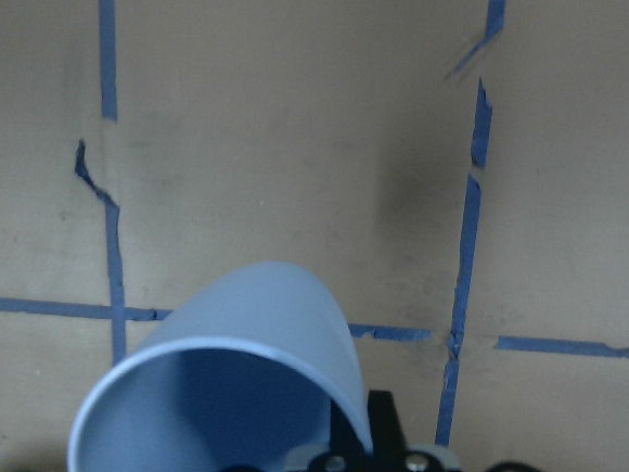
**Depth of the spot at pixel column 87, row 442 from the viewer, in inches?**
About 5.2 in from the camera.

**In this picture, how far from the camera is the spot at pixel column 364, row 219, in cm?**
That's 32.9 cm.

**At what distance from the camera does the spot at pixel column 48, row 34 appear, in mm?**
Estimated at 317 mm.

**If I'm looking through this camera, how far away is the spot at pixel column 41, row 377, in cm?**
Looks like 37.2 cm.

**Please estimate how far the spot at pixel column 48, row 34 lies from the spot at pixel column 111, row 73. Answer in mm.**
My estimate is 45 mm.

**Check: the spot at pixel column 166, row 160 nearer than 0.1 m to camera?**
No.

